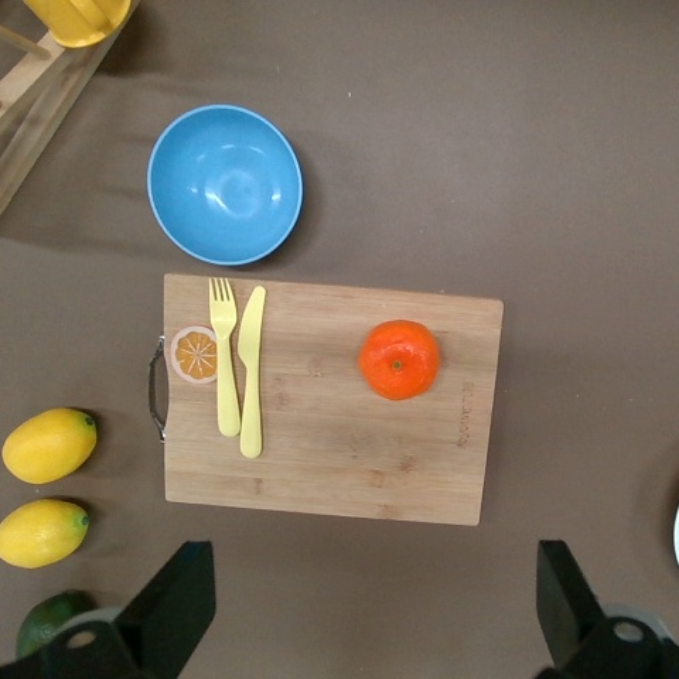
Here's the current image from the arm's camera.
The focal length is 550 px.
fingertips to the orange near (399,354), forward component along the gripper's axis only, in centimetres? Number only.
32.2
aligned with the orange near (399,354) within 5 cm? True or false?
true
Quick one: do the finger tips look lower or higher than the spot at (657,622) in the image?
higher
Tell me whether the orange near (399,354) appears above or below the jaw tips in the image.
above
